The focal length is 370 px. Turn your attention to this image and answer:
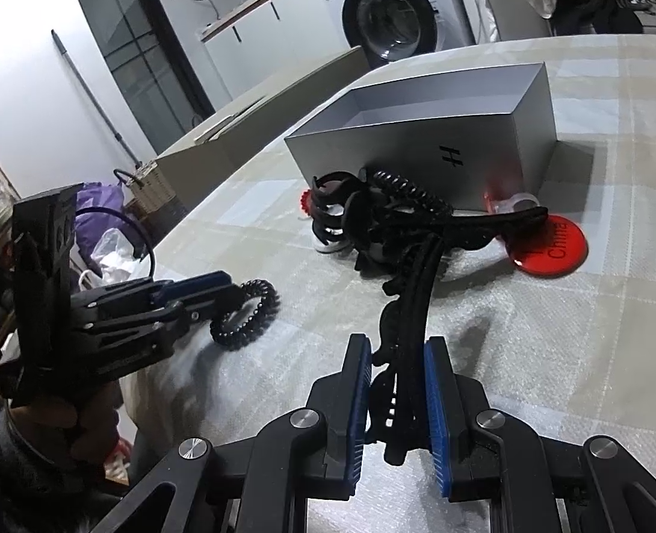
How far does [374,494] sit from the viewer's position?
123mm

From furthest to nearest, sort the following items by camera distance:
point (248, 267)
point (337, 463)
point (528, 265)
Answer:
1. point (248, 267)
2. point (528, 265)
3. point (337, 463)

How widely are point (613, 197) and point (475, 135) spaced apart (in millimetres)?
92

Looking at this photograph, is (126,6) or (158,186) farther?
(126,6)

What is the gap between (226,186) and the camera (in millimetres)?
475

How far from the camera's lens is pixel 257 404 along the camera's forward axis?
0.600ft

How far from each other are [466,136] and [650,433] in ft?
0.555

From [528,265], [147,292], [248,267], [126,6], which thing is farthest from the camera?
[126,6]

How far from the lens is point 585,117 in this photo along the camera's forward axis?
23.5 centimetres

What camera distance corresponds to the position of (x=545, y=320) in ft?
0.458

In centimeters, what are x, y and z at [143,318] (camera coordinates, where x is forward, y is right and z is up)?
(19.6, -10.9, -3.0)

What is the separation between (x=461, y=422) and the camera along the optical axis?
0.073 metres

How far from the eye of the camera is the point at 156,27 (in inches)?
73.60

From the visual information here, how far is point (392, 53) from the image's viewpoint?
4.567 feet

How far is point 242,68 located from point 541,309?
8.128 feet

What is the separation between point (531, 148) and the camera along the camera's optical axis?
18.3 centimetres

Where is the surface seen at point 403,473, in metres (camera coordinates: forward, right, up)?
(0.124, 0.025, -0.079)

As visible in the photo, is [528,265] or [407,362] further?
[528,265]

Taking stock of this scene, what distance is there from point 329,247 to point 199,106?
247.7cm

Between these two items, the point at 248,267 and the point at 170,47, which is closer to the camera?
the point at 248,267

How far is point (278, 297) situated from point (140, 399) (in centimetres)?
13.1

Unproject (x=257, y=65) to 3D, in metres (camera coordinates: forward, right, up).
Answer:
(2.043, -0.485, 1.226)

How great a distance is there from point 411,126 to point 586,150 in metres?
0.132
